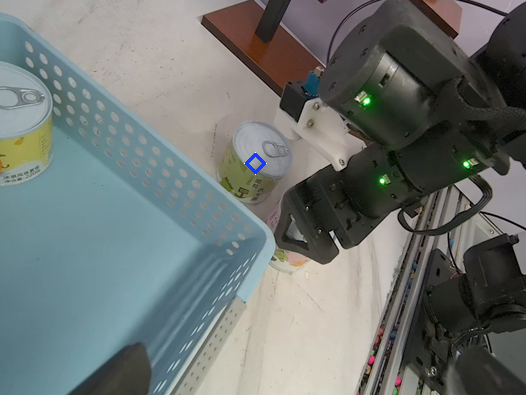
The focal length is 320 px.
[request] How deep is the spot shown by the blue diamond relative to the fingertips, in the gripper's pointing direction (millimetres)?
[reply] 264
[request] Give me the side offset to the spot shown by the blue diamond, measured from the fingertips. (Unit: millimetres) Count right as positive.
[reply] -56
